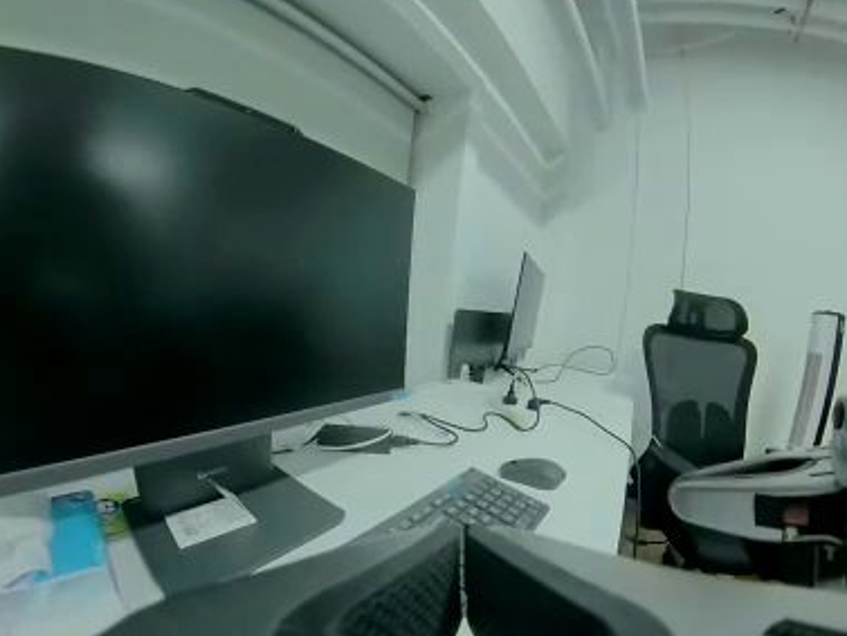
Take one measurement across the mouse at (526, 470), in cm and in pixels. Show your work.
Physical size ≈ 10.2 cm
Endpoints: (502, 464), (563, 479)
Size in the image = √((563 - 502)² + (479 - 464)²) = 63 px
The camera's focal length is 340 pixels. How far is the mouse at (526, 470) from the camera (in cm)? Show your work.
Depth = focal length · physical size / size in the image = 340 · 10.2 / 63 = 55.0 cm
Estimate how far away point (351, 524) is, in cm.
36.9
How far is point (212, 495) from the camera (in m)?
0.339
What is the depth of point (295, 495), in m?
0.393
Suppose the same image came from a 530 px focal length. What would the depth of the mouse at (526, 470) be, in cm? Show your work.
Depth = focal length · physical size / size in the image = 530 · 10.2 / 63 = 85.8 cm
